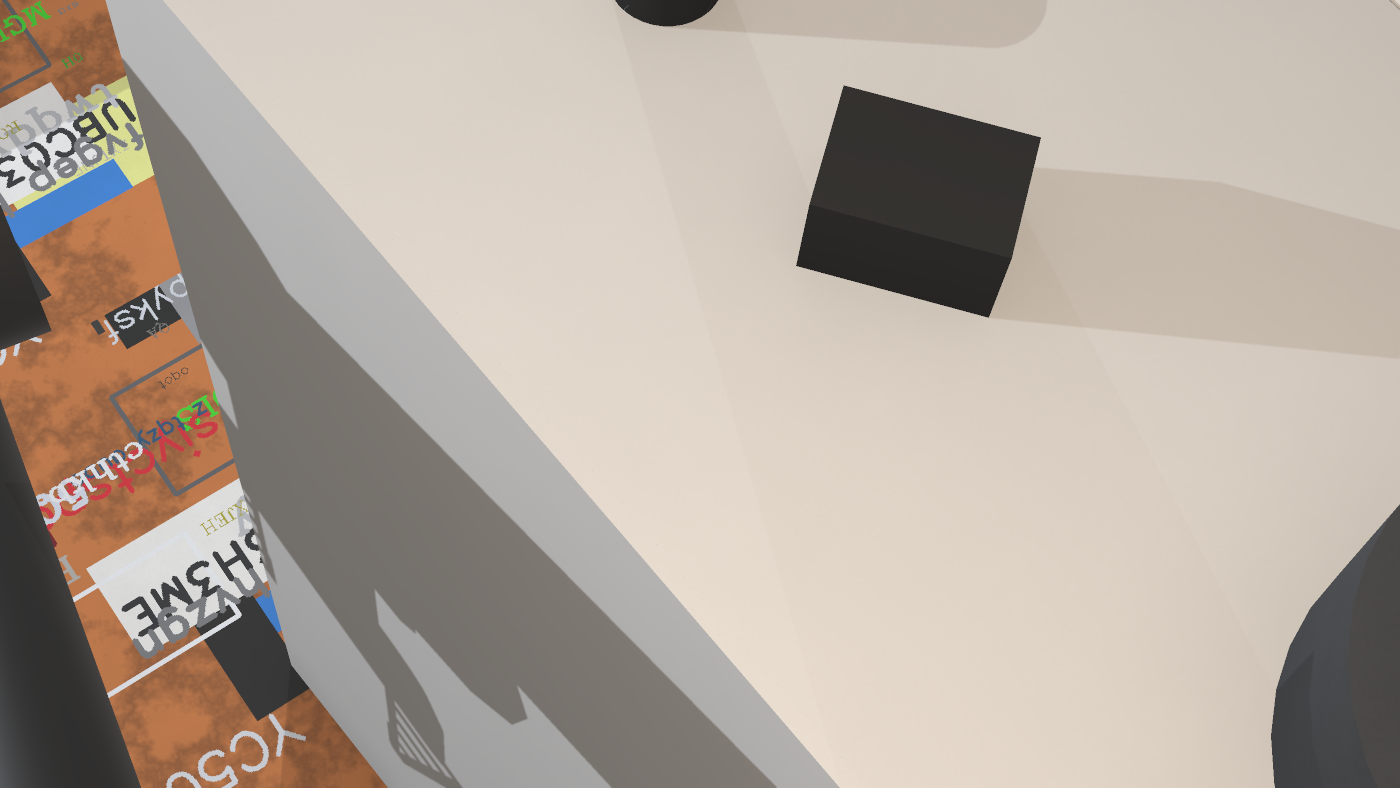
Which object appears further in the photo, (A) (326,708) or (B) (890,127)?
(A) (326,708)

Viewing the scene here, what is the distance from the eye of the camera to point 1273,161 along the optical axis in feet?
1.70

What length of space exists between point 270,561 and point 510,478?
38.1 cm

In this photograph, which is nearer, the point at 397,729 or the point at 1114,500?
the point at 1114,500

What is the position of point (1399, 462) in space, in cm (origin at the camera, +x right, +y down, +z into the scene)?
(14.4, 1.4, 49.0)

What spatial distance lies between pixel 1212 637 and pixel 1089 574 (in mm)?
27

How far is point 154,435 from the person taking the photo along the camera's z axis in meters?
1.04

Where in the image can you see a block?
[918, 201]

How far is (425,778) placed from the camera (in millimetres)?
883

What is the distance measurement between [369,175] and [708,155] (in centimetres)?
7.2

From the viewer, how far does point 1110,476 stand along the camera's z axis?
0.48m

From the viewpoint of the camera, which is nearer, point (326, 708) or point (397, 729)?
point (397, 729)

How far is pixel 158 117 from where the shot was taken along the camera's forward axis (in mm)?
590

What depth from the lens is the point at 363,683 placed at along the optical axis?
86.9cm

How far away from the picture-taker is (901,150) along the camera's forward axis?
0.48 m

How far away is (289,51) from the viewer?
514 mm

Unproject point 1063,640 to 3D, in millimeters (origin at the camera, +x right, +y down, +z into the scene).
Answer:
(71, 48, 468)

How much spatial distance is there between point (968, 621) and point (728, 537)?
50mm
